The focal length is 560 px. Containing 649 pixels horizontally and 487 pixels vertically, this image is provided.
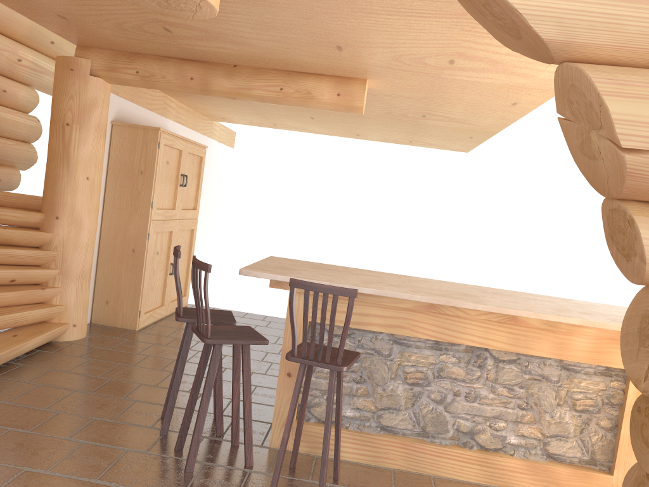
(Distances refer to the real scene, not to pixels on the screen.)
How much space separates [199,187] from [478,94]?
435cm

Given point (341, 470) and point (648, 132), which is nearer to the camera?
point (648, 132)

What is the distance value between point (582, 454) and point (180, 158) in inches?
222

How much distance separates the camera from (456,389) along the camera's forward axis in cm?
396

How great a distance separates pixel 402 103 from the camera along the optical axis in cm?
639

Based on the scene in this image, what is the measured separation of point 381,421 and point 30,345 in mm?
3312

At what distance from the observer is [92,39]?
538 centimetres

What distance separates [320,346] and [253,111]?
19.7ft

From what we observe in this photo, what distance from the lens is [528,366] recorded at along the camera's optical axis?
3883 millimetres

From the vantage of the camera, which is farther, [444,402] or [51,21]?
[51,21]

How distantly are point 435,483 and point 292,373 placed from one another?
1220 mm

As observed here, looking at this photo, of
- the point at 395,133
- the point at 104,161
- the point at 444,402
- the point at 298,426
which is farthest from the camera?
the point at 395,133

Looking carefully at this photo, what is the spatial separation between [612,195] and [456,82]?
3120 mm

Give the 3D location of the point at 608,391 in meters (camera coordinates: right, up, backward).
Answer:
(1.96, -1.02, -3.88)

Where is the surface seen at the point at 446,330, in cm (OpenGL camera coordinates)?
(84, -60, -387)

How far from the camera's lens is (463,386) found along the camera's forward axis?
3965 millimetres

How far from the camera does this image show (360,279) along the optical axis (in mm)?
4182

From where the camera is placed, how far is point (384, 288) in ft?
12.7

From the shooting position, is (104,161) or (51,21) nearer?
(51,21)

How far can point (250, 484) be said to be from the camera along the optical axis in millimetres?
3466

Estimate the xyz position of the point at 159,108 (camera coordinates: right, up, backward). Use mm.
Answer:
(-2311, 1885, -7868)

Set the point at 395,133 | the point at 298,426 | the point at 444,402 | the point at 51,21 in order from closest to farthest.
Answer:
the point at 298,426 < the point at 444,402 < the point at 51,21 < the point at 395,133

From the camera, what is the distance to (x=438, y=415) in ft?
12.9
